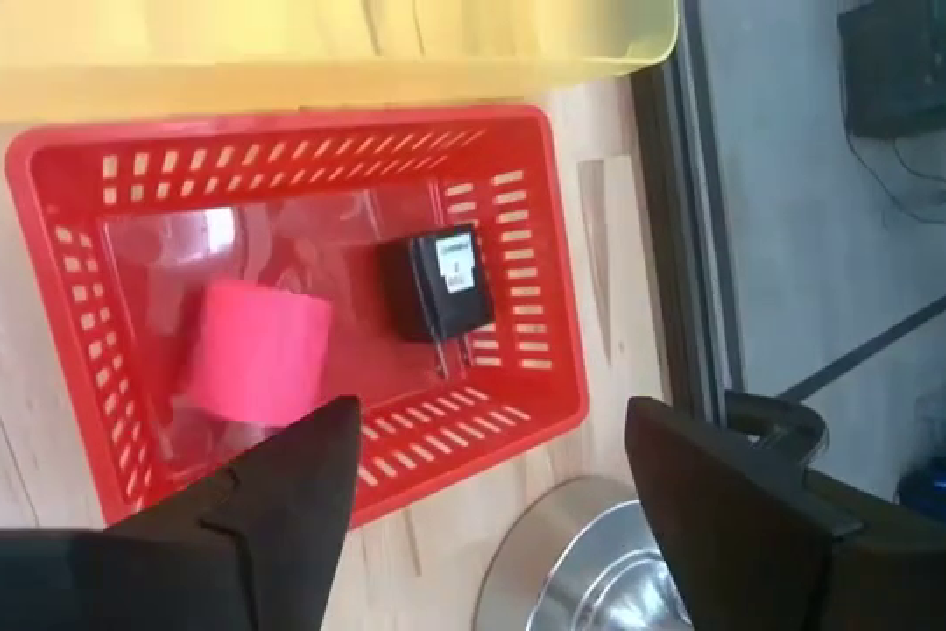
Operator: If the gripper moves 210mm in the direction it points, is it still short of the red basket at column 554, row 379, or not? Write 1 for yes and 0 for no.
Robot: 0
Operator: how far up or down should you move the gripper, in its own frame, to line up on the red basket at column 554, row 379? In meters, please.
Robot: down: 0.040
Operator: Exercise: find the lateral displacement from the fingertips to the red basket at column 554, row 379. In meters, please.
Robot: right: 0.031
